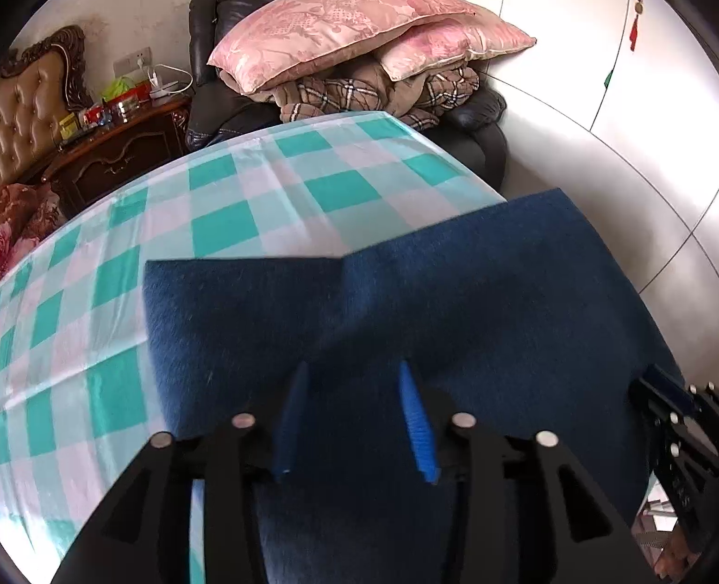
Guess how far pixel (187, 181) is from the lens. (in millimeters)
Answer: 242 mm.
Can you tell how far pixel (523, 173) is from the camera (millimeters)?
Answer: 758 mm.
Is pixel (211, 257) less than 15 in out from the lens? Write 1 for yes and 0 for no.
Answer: 1
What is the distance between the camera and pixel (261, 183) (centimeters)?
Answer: 23.8 cm.
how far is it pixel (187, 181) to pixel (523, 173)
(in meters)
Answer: 0.916 m.
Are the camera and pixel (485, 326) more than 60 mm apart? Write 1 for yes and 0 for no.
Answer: 1
